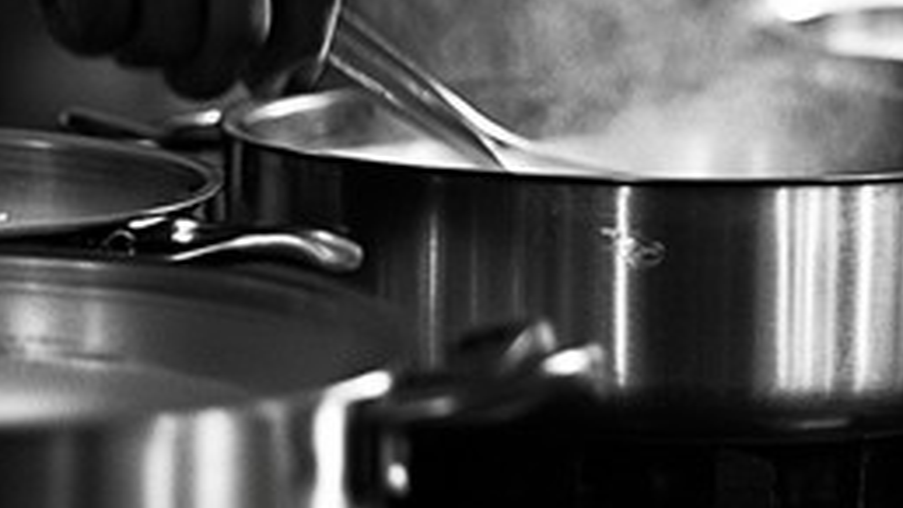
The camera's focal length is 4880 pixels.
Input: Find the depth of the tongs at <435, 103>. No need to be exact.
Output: 144 cm.
